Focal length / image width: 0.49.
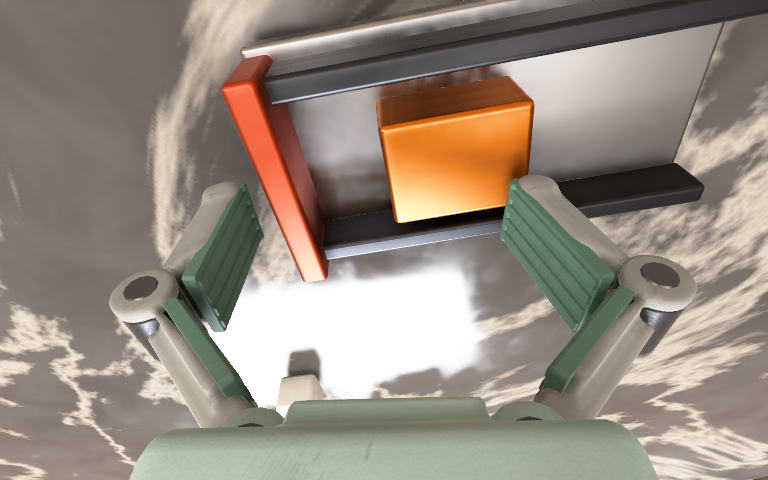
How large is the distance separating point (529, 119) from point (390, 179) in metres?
0.04

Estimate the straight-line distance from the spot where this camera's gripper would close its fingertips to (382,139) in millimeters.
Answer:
29

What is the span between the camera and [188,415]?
0.937ft

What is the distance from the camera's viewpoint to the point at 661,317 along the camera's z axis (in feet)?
0.28

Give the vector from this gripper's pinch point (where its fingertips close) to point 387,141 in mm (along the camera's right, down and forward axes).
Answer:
(-1, -16, -23)

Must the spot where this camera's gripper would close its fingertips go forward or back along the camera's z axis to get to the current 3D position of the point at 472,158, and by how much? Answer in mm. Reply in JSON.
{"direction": "back", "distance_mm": 18}

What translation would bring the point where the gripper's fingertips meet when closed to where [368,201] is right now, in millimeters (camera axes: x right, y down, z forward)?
(-8, -3, 19)

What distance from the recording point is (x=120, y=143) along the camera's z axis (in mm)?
148

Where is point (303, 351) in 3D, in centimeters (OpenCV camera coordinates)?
(-5.0, 7.0, 24.2)

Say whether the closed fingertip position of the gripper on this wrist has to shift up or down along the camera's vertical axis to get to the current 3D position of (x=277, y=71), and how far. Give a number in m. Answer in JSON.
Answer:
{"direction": "up", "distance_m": 0.035}

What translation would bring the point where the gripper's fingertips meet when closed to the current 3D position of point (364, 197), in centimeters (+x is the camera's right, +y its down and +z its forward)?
(-0.9, -0.4, 1.8)

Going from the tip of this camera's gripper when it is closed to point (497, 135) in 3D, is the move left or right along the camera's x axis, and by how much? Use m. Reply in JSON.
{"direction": "right", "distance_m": 0.032}

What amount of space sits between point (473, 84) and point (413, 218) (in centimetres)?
4.7

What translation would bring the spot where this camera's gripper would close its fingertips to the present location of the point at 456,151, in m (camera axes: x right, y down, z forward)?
(0.020, -0.014, -0.020)

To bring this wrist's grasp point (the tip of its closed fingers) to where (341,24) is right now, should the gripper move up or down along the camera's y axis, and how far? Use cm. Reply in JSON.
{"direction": "up", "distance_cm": 5.3}

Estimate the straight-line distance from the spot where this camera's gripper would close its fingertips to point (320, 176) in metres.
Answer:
0.03

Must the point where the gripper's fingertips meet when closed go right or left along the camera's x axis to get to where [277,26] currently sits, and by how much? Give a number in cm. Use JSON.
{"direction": "left", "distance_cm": 3.6}

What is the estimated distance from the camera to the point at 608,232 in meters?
0.19

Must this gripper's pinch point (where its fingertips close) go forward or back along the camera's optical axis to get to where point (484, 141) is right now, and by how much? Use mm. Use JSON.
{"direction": "back", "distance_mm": 22}

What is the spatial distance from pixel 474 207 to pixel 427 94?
4.0 cm
